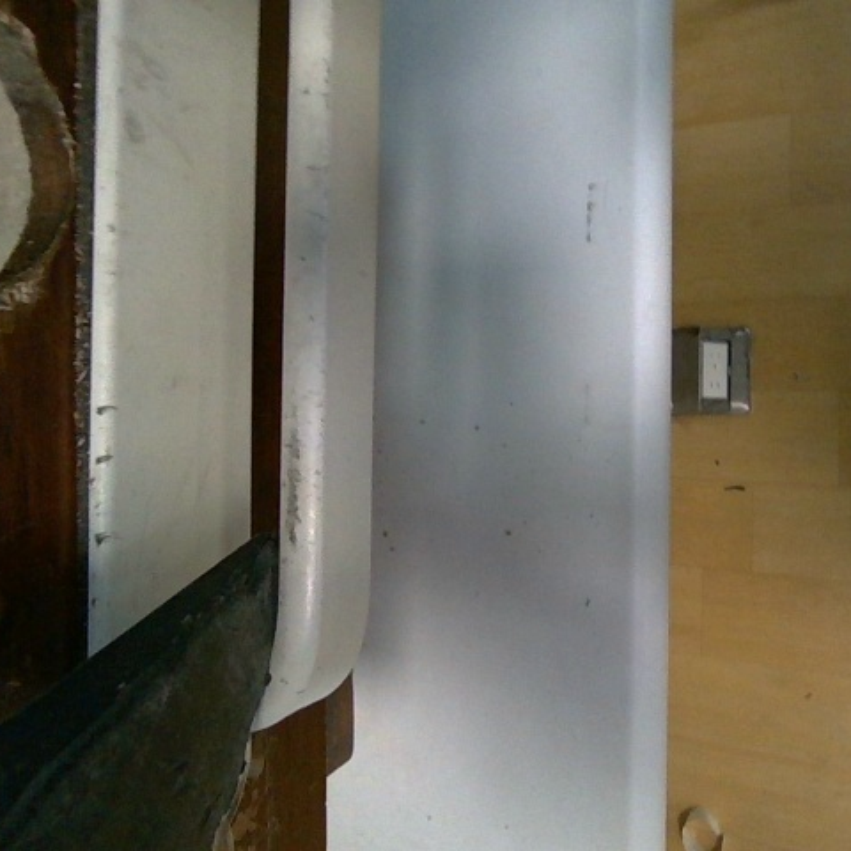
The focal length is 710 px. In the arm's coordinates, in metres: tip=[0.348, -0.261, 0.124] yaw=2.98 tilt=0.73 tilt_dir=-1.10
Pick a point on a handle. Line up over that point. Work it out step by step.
Handle: at (327, 357)
Spot straight below the gripper: (742, 514)
Error right in the image ~ -0.034 m
Error up in the image ~ 0.030 m
Image right, in the arm's axes = (cos(yaw), sin(yaw)) = (cos(2.98), sin(2.98)) = (-0.987, 0.161)
Image up, in the arm's axes = (-sin(yaw), cos(yaw)) = (-0.161, -0.987)
Move = error right * image right + error up * image up = -0.034 * (-0.987, 0.161) + 0.030 * (-0.161, -0.987) = (0.029, -0.035) m
Goal = tip + move = (0.348, -0.261) + (0.029, -0.035) = (0.377, -0.296) m
Length of the move = sqrt(0.029**2 + (-0.035)**2) = 0.045 m
Lined up to begin with (within 0.02 m)? 0.045 >= 0.02, so no
